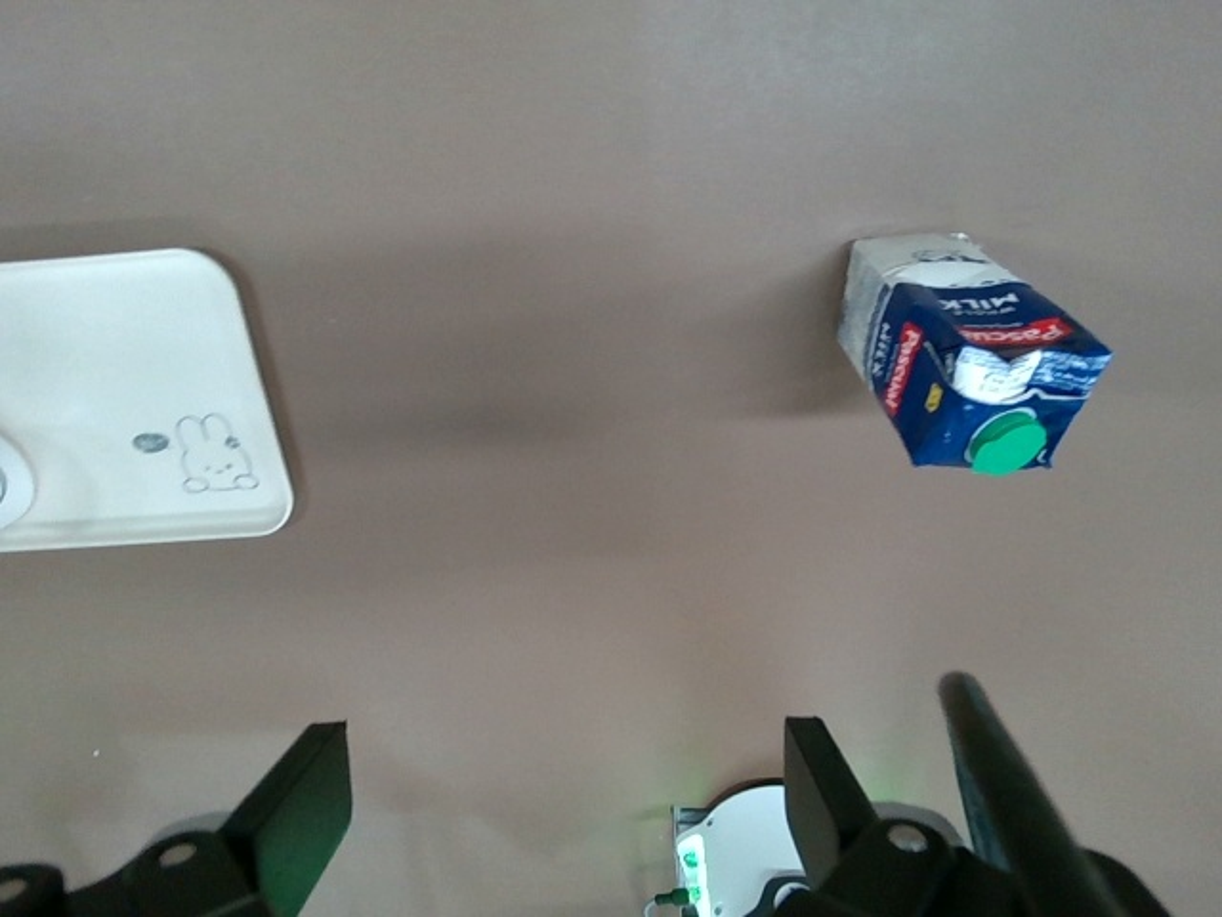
What would you say the width of the milk is?
(A) 6.4 cm
(B) 10.3 cm
(C) 4.0 cm
(D) 16.4 cm
(B) 10.3 cm
Range to the milk?
(A) 19.2 cm
(B) 31.3 cm
(B) 31.3 cm
